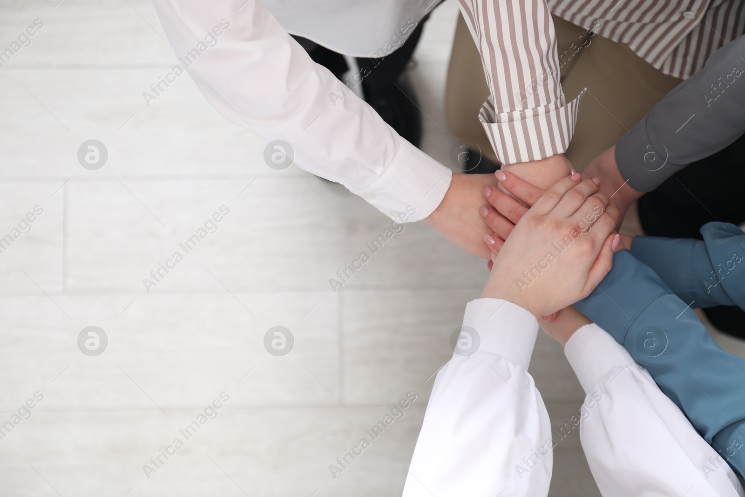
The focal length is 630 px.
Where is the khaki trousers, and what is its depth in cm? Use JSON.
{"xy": [579, 69], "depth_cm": 92.4}
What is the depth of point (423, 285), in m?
1.071
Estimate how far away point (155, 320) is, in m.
1.061
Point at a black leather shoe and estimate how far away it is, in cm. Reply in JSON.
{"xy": [397, 107], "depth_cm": 110.5}
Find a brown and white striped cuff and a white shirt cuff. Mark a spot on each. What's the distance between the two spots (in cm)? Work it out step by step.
Brown and white striped cuff: at (531, 130), depth ≈ 74.3 cm
White shirt cuff: at (408, 186), depth ≈ 73.9 cm
Offset in the image plane ≈ 15.8 cm
Depth offset = 74.3 - 73.9 = 0.4 cm
Distance = √(offset in the image plane² + depth offset²) = √(15.8² + 0.4²) = 15.8 cm
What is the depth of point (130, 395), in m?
1.040
